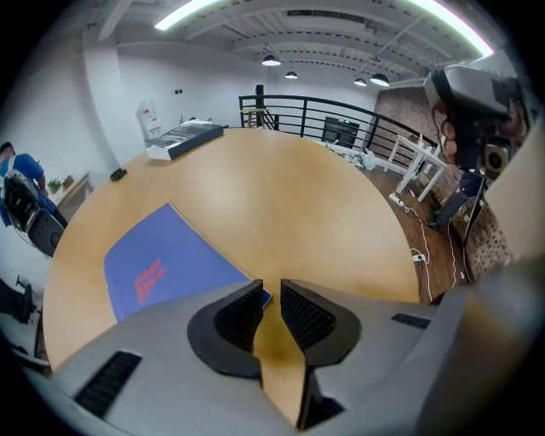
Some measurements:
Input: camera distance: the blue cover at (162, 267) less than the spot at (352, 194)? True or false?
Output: True.
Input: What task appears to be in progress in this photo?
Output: The gripper appears to be grasping the corner of a flat blue item on the table.
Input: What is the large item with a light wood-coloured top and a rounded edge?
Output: A table
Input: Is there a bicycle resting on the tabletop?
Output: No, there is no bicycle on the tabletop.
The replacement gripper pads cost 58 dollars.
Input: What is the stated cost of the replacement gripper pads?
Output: 58 dollars
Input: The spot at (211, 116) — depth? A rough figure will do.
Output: Approximately 297 cm.
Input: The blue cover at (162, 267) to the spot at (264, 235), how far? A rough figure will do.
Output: Approximately 13 cm.
